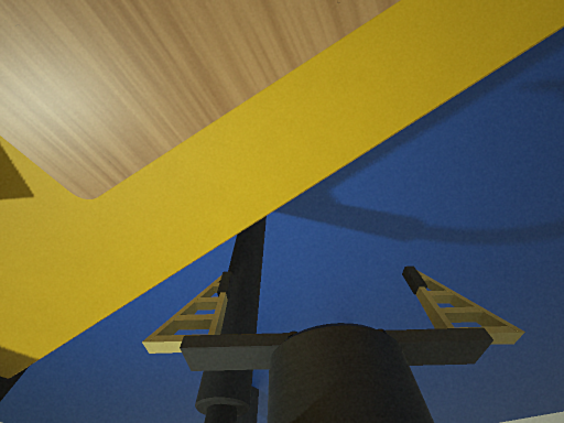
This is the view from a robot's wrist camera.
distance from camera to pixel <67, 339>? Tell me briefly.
Close to 28.7 cm.
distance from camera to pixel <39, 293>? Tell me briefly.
Close to 23.6 cm.
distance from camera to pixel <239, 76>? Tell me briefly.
Close to 12.9 cm.
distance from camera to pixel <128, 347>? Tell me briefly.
Close to 162.6 cm.
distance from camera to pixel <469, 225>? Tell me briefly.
Close to 103.1 cm.
